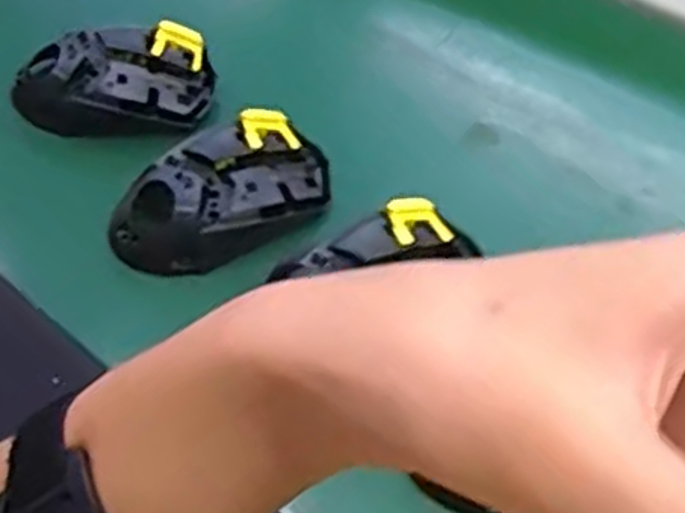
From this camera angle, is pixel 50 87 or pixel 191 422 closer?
pixel 191 422

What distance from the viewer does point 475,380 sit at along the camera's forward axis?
0.659 feet

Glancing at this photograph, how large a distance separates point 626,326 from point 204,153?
0.320 m

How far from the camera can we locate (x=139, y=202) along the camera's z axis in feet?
1.575

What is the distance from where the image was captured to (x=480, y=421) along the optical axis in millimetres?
195

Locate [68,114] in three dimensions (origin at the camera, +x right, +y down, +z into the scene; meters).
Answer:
(-0.153, -0.079, 0.518)

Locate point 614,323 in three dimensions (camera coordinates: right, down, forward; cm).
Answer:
(5.4, 1.3, 20.7)

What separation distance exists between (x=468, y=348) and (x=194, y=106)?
36.1 cm

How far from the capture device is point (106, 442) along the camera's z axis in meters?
0.251

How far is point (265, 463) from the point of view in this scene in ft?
0.810

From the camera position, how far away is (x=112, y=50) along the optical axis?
0.533 meters

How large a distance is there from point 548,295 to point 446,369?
0.029 metres

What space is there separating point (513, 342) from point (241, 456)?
7.9 cm

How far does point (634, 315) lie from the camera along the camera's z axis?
0.206 meters

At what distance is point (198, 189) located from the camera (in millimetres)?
469

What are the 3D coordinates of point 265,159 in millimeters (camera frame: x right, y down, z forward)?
(-40, -50, 493)

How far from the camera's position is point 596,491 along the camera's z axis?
182 mm

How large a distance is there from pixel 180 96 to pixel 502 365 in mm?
370

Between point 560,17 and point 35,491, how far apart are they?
1.593 feet
